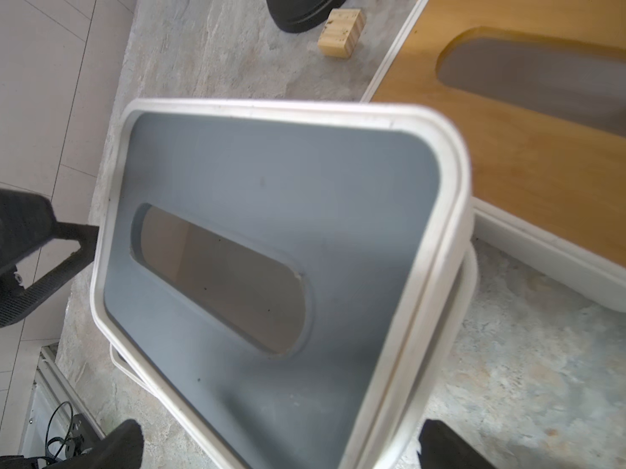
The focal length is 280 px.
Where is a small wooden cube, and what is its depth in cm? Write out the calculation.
Position in the image: (346, 20)
Opposite edges: (325, 24), (358, 38)
Apparent size = sqrt((358 - 325)^2 + (38 - 24)^2) = 36 px
Physical size ≈ 3.3 cm
Distance = focal length * physical size / apparent size = 280 * 3.3 / 36 = 25.7 cm
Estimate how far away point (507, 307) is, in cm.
17.8
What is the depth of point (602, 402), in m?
0.151
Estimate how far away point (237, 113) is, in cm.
11.0
